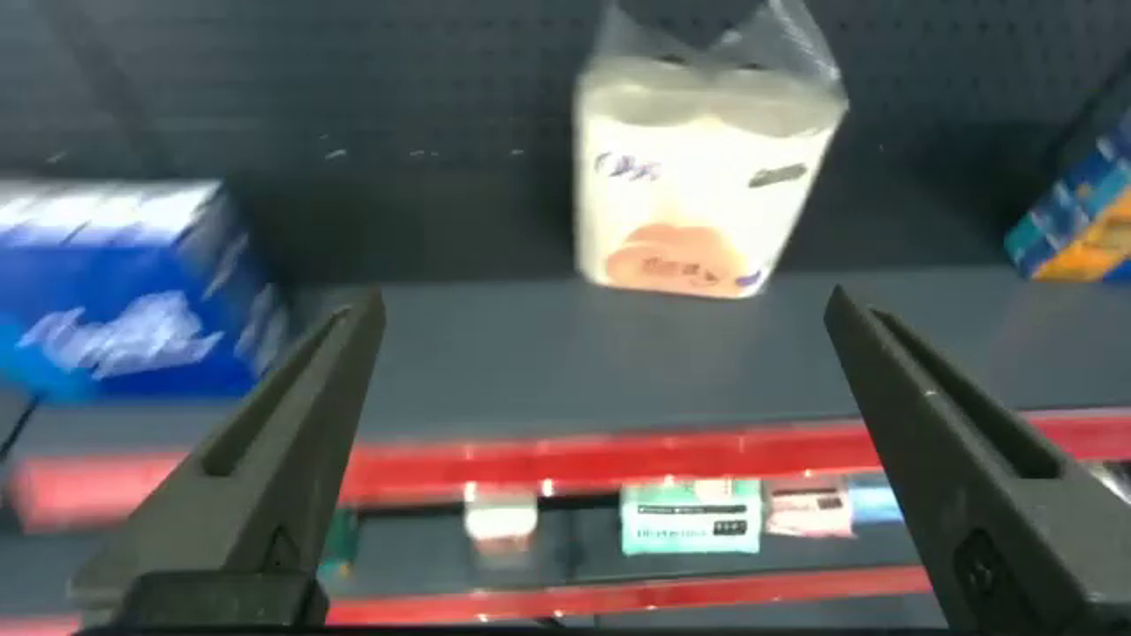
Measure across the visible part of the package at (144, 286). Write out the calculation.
Physical size ~ 13.7 cm
Edges: (144, 182), (144, 394)
Size in pixels = 394 - 182 = 212 px
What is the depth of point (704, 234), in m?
0.398
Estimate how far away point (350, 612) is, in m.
0.712
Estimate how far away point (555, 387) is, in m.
0.404
